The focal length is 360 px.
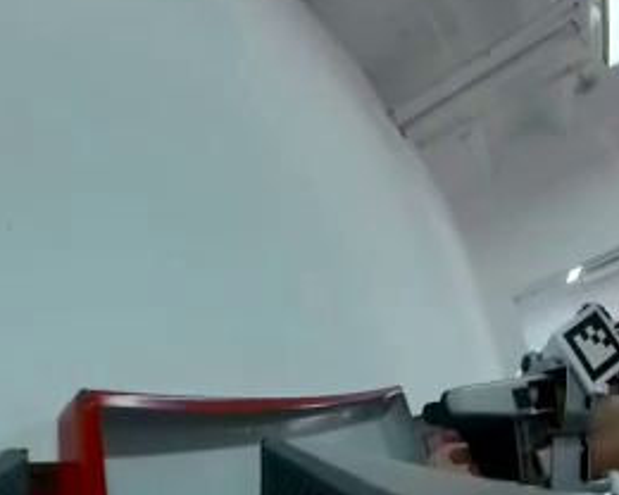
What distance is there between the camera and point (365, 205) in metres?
0.682

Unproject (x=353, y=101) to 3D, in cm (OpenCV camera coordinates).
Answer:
(15.6, -45.5, 116.6)

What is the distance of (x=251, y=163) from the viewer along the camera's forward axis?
1.158 feet

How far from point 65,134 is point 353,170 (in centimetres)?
59.6

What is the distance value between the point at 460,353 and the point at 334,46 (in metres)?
1.301

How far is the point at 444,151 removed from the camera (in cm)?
307.3

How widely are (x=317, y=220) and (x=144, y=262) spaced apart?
280 millimetres

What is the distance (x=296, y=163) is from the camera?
0.461 metres

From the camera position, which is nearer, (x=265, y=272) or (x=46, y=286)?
(x=46, y=286)

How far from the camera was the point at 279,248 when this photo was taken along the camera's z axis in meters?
0.332

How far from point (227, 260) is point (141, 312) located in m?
0.093

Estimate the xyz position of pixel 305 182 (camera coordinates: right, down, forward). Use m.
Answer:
(-0.003, -0.081, 0.463)

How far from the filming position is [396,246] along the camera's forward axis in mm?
775

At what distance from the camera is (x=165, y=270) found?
198 millimetres

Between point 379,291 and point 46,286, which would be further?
point 379,291

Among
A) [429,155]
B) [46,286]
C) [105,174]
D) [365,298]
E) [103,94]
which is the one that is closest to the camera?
[46,286]

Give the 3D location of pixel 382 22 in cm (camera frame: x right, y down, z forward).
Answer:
(46.1, -118.0, 189.5)

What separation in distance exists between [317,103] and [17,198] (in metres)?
0.671

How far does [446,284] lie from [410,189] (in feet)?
1.154

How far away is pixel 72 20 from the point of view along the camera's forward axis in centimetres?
21.1

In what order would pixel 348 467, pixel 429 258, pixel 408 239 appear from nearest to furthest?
pixel 348 467 < pixel 408 239 < pixel 429 258

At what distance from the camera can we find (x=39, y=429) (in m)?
0.102

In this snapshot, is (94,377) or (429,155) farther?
(429,155)
